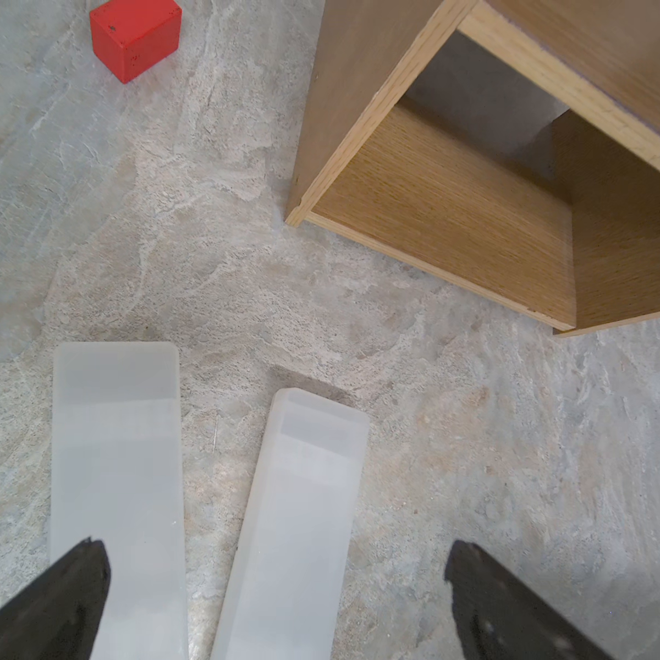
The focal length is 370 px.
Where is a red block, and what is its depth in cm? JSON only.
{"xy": [134, 26], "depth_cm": 24.2}
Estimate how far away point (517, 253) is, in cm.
34.5
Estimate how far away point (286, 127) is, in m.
0.305
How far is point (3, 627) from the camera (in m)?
0.064
